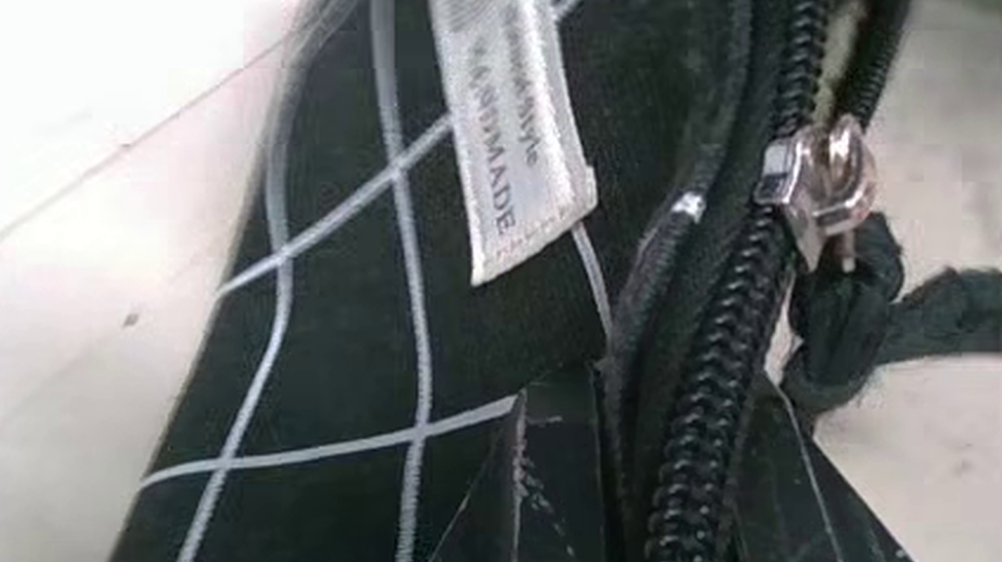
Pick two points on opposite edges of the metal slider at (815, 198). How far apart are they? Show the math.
Real span ≈ 1.1 cm
Opposite edges: (815, 128), (815, 268)
Span in the image = 268 - 128 = 140 px
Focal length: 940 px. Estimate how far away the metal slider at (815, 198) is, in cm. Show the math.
Depth = focal length × real span / span in the image = 940 × 1.1 / 140 = 7.4 cm
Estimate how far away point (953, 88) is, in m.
0.195
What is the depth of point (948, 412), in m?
0.145
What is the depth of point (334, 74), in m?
0.170
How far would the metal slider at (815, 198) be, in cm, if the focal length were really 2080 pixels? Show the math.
Depth = focal length × real span / span in the image = 2080 × 1.1 / 140 = 16.3 cm
